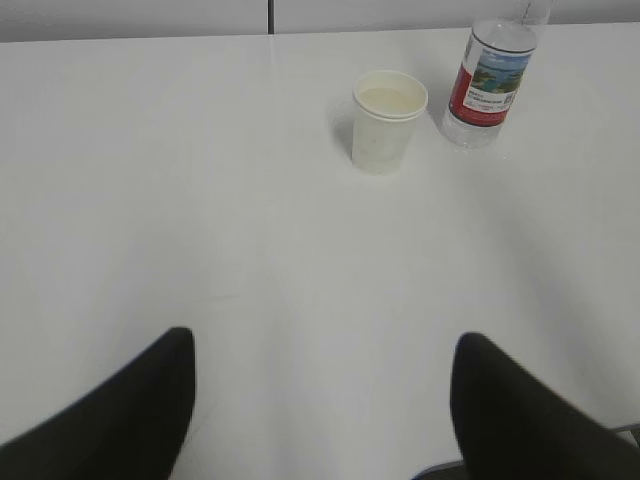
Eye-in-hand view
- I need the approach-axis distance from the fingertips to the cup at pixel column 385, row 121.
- Estimated 13.8 inches.
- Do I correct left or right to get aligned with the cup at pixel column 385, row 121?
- Right, judging by the image.
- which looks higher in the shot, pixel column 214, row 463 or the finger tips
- The finger tips are higher in the shot.
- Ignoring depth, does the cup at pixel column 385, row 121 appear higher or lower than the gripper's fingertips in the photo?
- In the photo, the cup at pixel column 385, row 121 appears higher than the gripper's fingertips.
